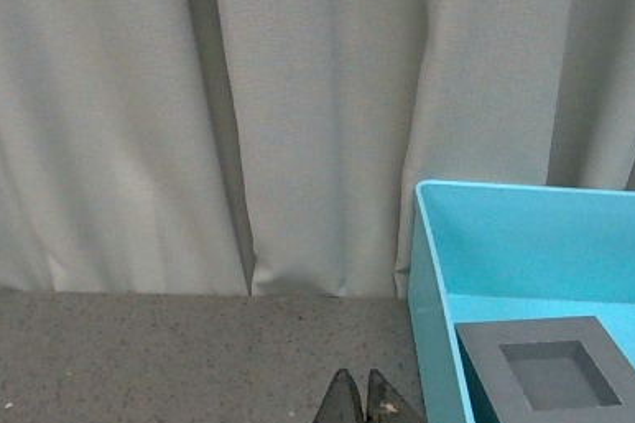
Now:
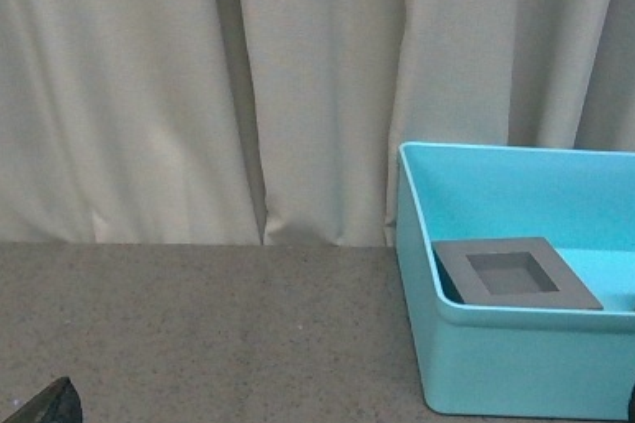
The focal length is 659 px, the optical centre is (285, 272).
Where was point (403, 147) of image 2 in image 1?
[421, 187]
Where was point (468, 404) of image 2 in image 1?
out of view
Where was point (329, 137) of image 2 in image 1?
[330, 176]
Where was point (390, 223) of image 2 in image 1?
[402, 269]
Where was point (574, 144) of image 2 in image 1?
[629, 178]
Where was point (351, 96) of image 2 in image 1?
[357, 125]
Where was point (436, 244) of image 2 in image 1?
[462, 327]
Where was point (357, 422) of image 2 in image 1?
out of view
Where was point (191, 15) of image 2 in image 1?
[157, 30]
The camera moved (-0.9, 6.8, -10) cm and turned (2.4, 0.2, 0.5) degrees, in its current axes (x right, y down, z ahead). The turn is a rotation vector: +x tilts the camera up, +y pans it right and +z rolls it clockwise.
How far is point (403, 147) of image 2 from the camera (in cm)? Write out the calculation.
Match in image 1: (421, 187)
Lens distortion: small
Without the rotation = (421, 187) rotated by (-2.4, -0.2, -0.5) degrees = (417, 214)
Shift in y = 214 − 147 = 67 px
Pixels from centre = 214 − 272 = -58 px
Depth = (focal length × move down − pixels from centre × move ahead) ÷ shift = (659 × 6.8 − (-58) × (-10)) ÷ 67 = (4481.2 − 580) ÷ 67 = 3901.2 ÷ 67 = 58.2 cm
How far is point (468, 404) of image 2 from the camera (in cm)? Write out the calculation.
Match in image 1: out of view, so can't triangulate
Depth ≈ 44.2 cm
